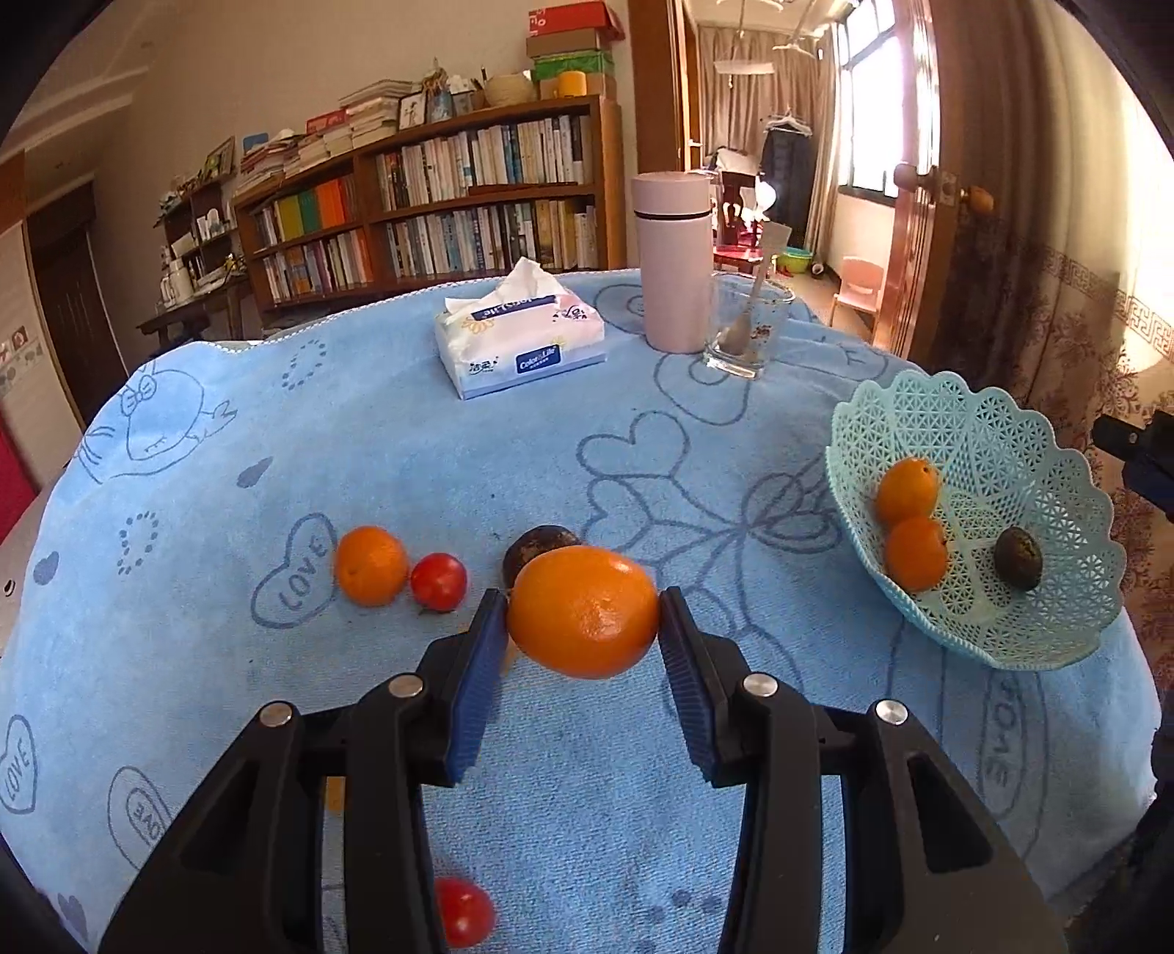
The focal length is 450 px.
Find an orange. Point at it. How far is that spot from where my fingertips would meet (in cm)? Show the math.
Where the fingertips would meet: pixel (581, 601), depth: about 13.1 cm
Orange: pixel (582, 610), depth: about 10.6 cm
Forward = object depth - fingertip depth = 10.6 - 13.1 = -2.5 cm
Right of the fingertips: about 0.0 cm
Down from the fingertips: about -0.4 cm
Straight-line distance = sqrt(forward^2 + right^2 + down^2) = sqrt((-2.5)^2 + 0.0^2 + (-0.4)^2) = 2.5 cm
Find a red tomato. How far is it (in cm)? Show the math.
Position in the image: (437, 581)
Opposite edges: (439, 552), (439, 613)
Size in the image = 613 - 552 = 61 px
True size: about 2.8 cm
Depth = focal length * true size / size in the image = 450 * 2.8 / 61 = 20.7 cm
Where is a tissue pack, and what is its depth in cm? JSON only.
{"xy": [517, 340], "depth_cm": 32.7}
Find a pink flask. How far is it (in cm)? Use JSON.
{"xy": [674, 265], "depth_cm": 32.9}
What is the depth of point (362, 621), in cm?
19.7
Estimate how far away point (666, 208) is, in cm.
29.5
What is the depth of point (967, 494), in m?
0.222
